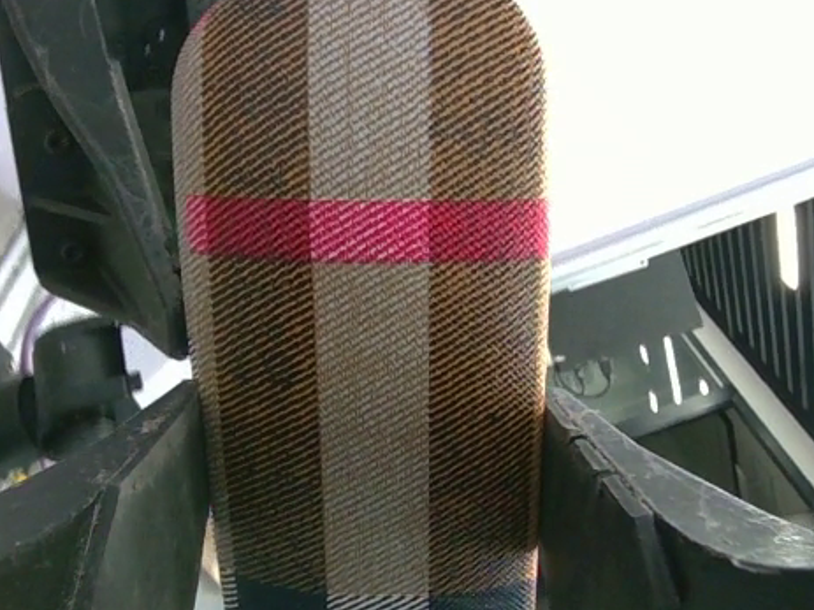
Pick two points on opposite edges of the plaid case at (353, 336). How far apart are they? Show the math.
Actual size ≈ 6.0 cm
Opposite edges: (192, 341), (544, 332)
Size in the image = √((544 − 192)² + (341 − 332)²) = 352 px
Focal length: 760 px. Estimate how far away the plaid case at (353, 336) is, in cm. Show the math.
Depth = focal length × actual size ÷ size in the image = 760 × 6.0 ÷ 352 = 13.0 cm
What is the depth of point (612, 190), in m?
0.81
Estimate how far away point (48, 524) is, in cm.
7.6
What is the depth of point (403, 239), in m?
0.12
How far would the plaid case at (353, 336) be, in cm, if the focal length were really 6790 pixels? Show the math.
Depth = focal length × actual size ÷ size in the image = 6790 × 6.0 ÷ 352 = 115.7 cm
